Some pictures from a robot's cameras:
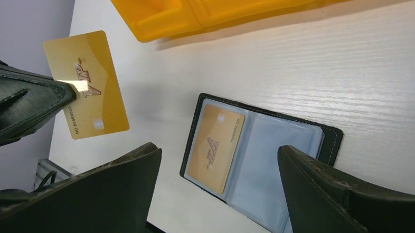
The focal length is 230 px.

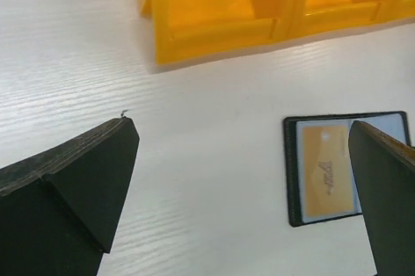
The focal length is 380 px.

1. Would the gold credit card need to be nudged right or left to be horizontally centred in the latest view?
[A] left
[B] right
A
